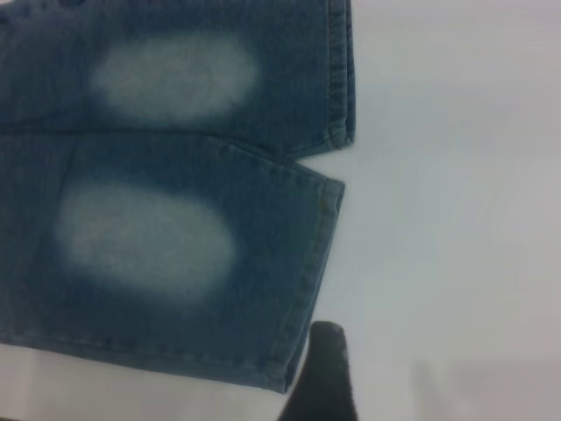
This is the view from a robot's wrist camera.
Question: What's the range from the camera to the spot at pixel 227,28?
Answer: It's roughly 572 millimeters from the lens.

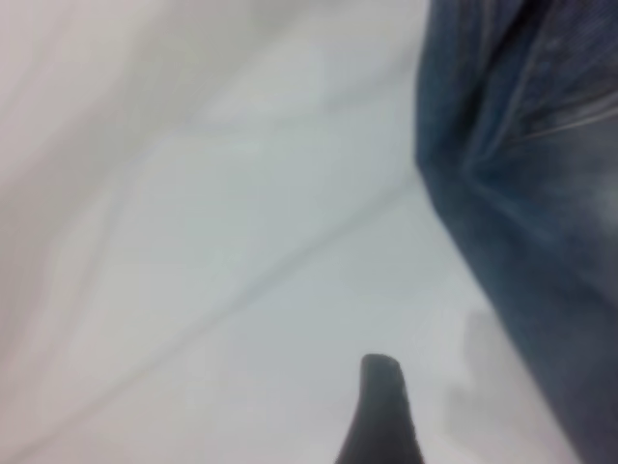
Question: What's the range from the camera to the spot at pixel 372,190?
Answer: It's roughly 285 millimeters from the lens.

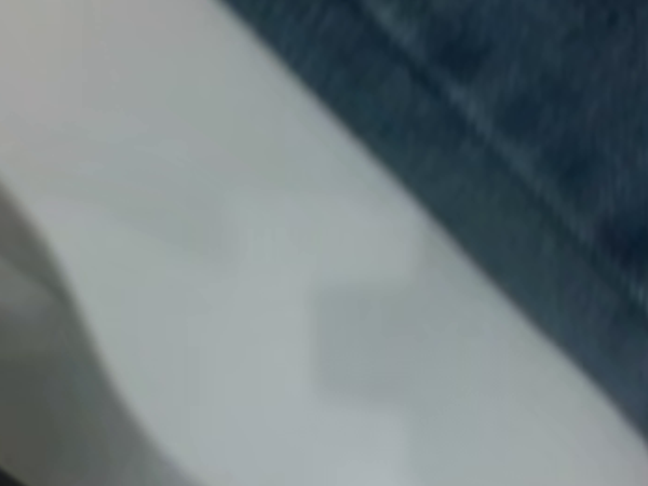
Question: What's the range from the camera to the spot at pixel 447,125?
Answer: It's roughly 189 millimeters from the lens.

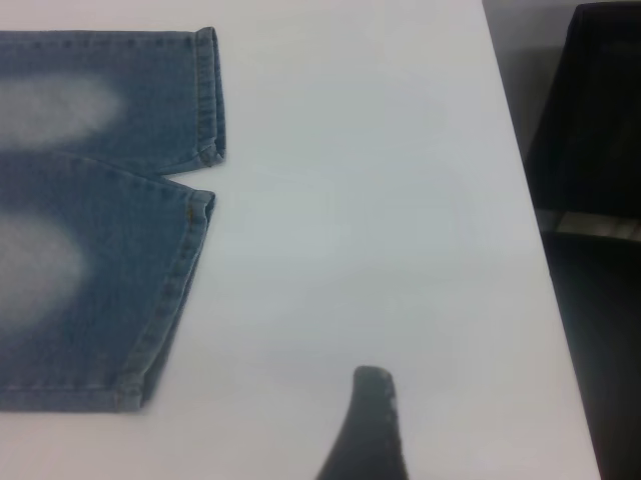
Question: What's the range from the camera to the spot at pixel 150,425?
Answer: It's roughly 411 millimeters from the lens.

